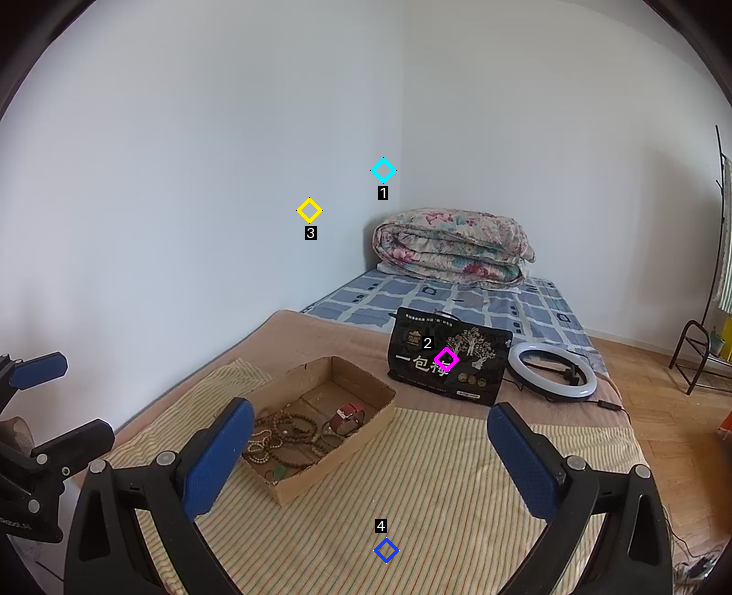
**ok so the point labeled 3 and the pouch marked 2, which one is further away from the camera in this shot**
the point labeled 3

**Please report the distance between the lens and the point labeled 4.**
0.254 m

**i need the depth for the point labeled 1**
1.352 m

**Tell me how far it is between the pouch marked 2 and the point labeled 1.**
1.196 m

